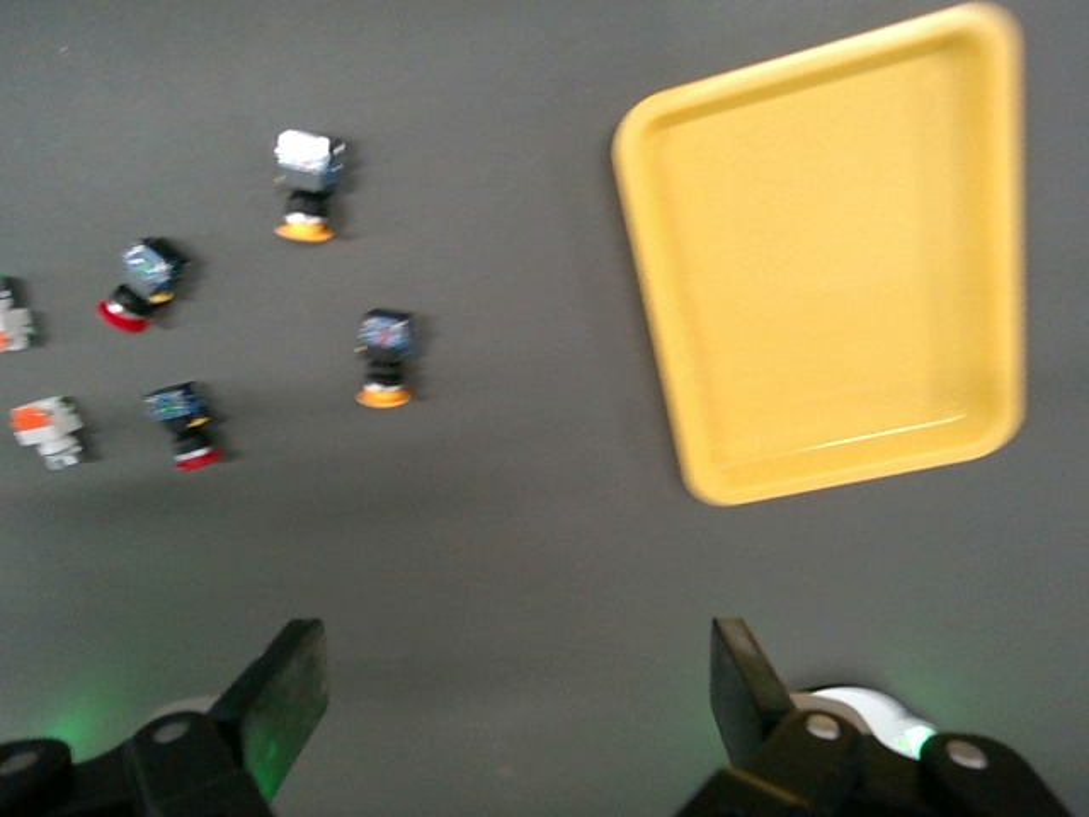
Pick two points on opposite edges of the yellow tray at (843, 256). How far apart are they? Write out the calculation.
Physical span ≈ 33.5 cm
Opposite edges: (806, 52), (900, 474)
Span in pixels = sqrt((900 - 806)^2 + (474 - 52)^2) = 432 px
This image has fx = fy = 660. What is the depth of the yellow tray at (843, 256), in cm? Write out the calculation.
Depth = focal length * physical span / span in pixels = 660 * 33.5 / 432 = 51.2 cm
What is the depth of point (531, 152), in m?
0.498
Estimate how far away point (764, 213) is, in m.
0.498
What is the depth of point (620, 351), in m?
0.552
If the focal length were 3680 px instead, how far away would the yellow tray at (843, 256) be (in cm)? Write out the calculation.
Depth = focal length * physical span / span in pixels = 3680 * 33.5 / 432 = 285.4 cm
